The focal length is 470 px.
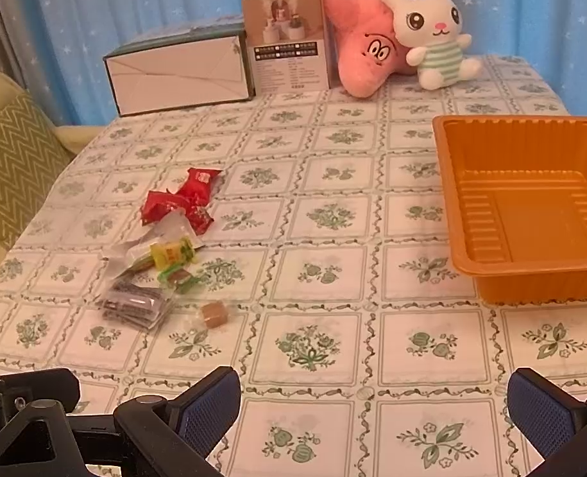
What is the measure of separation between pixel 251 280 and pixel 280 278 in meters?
0.03

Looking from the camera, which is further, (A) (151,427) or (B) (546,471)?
(A) (151,427)

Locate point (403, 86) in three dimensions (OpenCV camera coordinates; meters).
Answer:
(0.181, -0.262, 0.779)

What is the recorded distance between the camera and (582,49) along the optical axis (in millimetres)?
829

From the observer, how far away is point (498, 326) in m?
0.36

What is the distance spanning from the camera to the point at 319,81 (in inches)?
31.66

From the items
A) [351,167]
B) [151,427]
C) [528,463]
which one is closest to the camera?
[151,427]

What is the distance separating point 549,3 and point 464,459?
36.34 inches

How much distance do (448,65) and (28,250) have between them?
686 mm

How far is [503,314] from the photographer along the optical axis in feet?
1.21

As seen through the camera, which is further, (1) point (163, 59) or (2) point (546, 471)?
(1) point (163, 59)

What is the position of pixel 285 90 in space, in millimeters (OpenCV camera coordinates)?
(-19, -260, 826)

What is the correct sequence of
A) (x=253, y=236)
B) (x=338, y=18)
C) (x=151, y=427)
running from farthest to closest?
(x=338, y=18)
(x=253, y=236)
(x=151, y=427)

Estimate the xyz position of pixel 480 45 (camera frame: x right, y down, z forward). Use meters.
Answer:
(0.371, -0.402, 0.880)

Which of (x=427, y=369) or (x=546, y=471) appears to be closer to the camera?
(x=546, y=471)

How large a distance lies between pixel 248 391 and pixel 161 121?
59.6 cm

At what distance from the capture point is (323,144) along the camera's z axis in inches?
25.51

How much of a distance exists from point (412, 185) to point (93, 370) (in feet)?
1.29

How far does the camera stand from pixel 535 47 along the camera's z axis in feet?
2.86

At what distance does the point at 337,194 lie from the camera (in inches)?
21.61

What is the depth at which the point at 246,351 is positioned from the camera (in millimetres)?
393

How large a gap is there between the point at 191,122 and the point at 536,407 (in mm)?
767

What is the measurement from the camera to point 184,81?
81.9 centimetres
